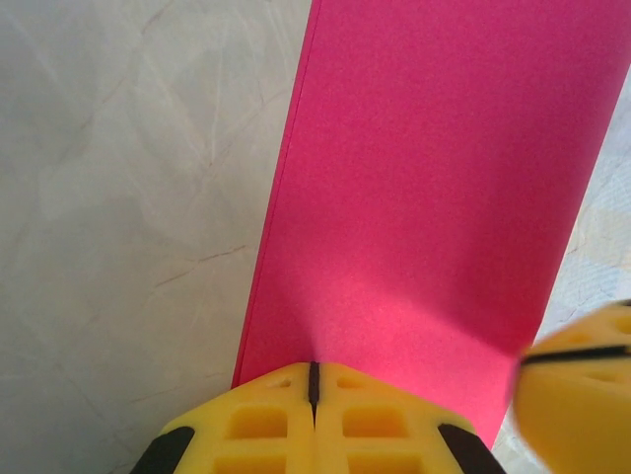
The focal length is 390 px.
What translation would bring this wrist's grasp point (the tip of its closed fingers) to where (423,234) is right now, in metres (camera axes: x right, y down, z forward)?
(0.029, -0.036, 0.007)

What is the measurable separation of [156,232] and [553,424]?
84 millimetres

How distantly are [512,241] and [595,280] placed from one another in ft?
0.547

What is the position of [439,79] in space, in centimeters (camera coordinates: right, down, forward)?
(3.0, -3.7, 8.9)

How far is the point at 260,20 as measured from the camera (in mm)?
60

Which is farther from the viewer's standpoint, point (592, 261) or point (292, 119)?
point (592, 261)

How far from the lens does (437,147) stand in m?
0.095

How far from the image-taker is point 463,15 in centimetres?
8.6

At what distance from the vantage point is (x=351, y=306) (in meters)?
0.091

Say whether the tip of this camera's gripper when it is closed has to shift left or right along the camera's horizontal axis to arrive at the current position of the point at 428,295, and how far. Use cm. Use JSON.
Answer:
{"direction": "right", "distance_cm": 3.2}

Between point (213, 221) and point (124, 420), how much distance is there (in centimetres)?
3.7

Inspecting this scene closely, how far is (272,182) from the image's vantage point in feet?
0.230

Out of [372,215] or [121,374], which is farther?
[372,215]

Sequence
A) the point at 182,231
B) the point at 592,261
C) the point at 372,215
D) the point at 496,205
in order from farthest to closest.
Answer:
the point at 592,261
the point at 496,205
the point at 372,215
the point at 182,231

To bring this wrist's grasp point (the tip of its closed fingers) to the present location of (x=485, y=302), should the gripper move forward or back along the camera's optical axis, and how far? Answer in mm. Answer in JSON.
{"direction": "forward", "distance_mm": 32}

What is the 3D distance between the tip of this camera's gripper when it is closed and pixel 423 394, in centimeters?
4.9

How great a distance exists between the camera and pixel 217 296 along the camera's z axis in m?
0.070

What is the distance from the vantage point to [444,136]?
0.095 meters

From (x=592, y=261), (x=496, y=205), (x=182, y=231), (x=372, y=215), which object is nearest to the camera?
(x=182, y=231)

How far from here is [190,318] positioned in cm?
6.8

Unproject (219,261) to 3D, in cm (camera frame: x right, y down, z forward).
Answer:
(-1.6, 0.4, 6.8)

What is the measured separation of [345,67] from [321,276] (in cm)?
4.2

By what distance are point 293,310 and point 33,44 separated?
0.060 m

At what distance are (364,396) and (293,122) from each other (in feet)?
0.170

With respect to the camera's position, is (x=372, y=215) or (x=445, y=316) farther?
(x=445, y=316)

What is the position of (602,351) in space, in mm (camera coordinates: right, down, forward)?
(62, 24, 80)

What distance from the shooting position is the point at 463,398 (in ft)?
0.455
